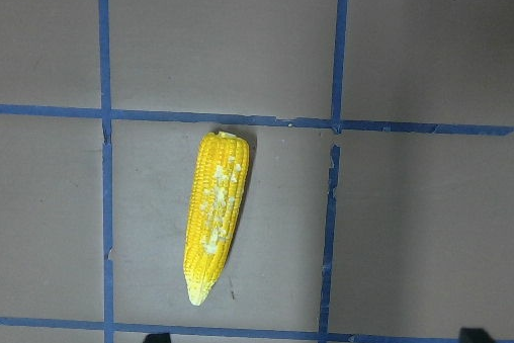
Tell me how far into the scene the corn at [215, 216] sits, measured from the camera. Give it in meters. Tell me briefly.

From the lens, the corn at [215, 216] is about 0.459m away.

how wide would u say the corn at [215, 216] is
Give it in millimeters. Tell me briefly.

A gripper closing on the corn at [215, 216] needs an opening of about 49mm.

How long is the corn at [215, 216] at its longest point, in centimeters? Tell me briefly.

The longest side of the corn at [215, 216] is approximately 18.2cm.

